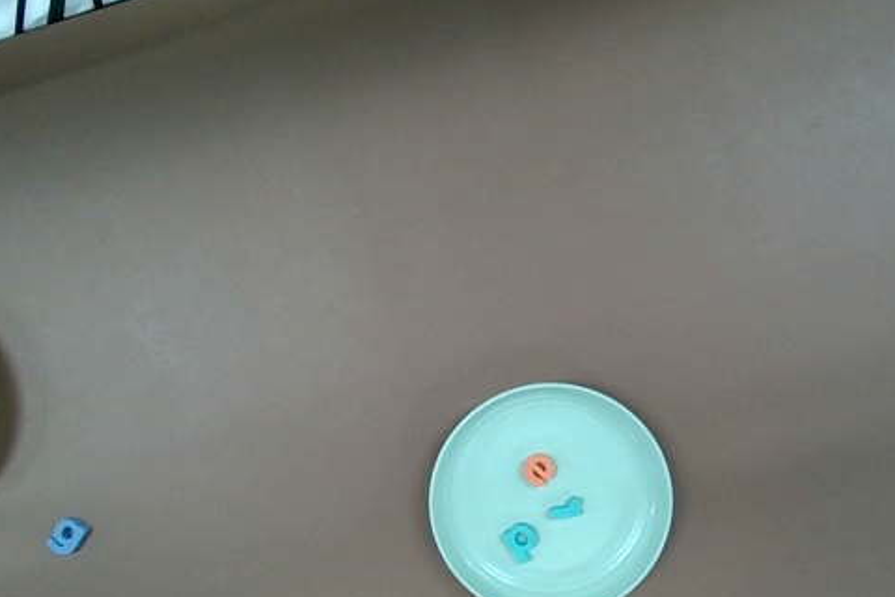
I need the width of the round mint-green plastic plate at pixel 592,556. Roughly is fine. I'd put it at 200 mm.
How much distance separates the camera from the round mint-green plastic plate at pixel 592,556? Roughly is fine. 613 mm.
